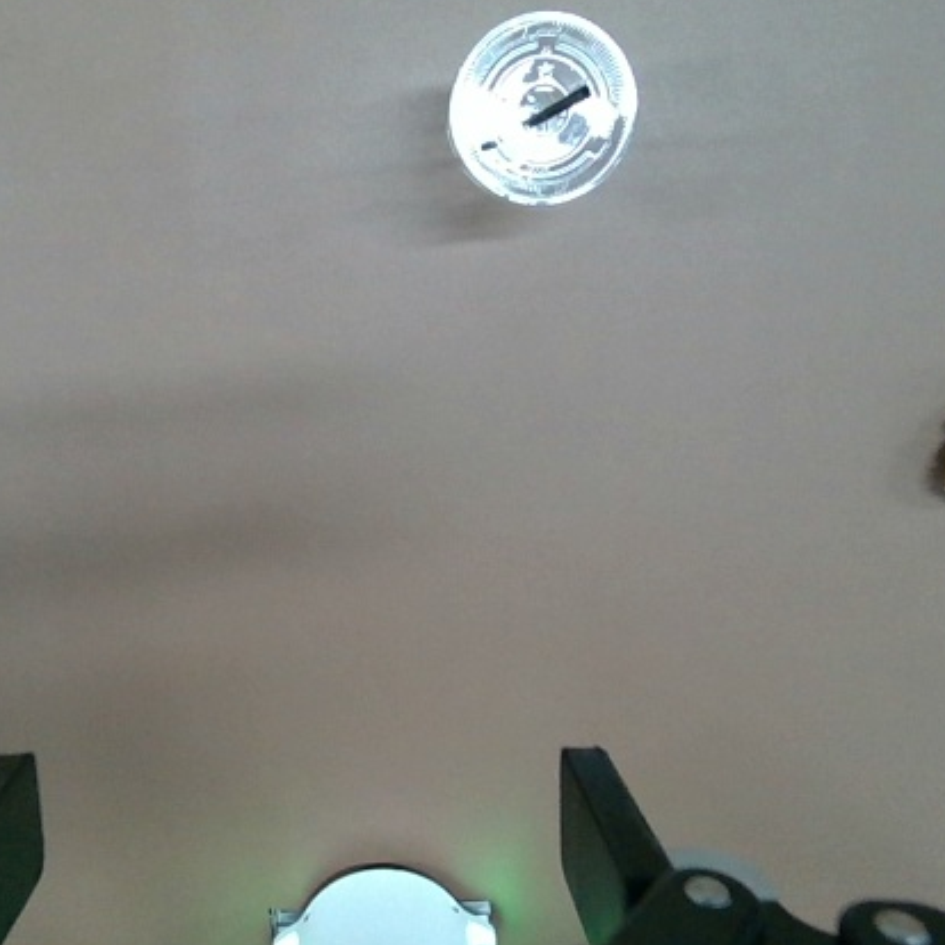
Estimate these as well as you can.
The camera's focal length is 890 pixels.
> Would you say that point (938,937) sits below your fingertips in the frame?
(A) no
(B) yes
(B)
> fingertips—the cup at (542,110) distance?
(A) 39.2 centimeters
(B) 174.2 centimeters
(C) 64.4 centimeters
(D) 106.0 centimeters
(A)
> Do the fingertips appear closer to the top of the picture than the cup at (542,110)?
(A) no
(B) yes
(A)
